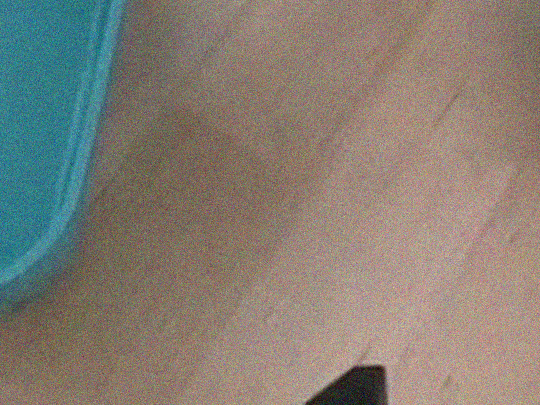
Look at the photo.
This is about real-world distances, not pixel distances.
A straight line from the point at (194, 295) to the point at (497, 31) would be 12.5 centimetres long.
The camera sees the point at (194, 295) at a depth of 23.9 centimetres.
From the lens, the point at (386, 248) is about 24.7 centimetres away.
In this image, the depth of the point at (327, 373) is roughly 23.5 centimetres.
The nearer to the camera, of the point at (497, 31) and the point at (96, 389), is the point at (96, 389).
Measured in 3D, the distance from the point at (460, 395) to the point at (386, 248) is 4.6 centimetres.
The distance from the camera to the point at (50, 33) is 25.5 centimetres.
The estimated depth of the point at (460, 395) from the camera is 23.6 centimetres.
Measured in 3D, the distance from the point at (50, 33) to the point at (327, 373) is 11.9 centimetres.
